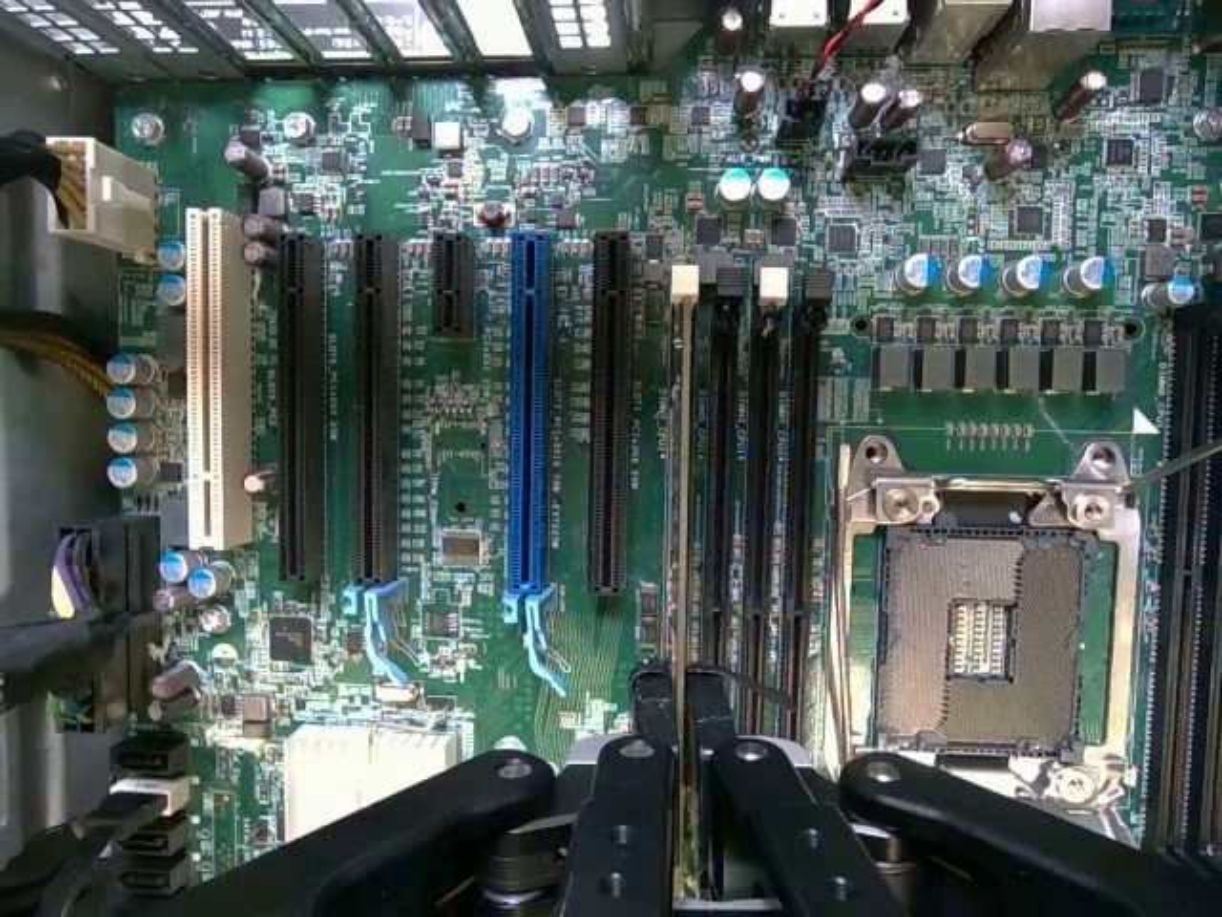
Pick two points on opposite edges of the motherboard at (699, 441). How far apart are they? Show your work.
Actual size ~ 27.5 cm
Edges: (114, 464), (1191, 422)
Size in the image = sqrt((1191 - 114)**2 + (464 - 422)**2) = 1078 px
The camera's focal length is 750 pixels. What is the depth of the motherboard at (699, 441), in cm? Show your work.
Distance = focal length * actual size / size in the image = 750 * 27.5 / 1078 = 19.1 cm
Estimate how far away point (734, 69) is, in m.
0.189
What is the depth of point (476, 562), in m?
0.200
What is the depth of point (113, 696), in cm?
18.8
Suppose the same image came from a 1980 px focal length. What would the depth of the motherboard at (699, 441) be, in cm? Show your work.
Distance = focal length * actual size / size in the image = 1980 * 27.5 / 1078 = 50.5 cm
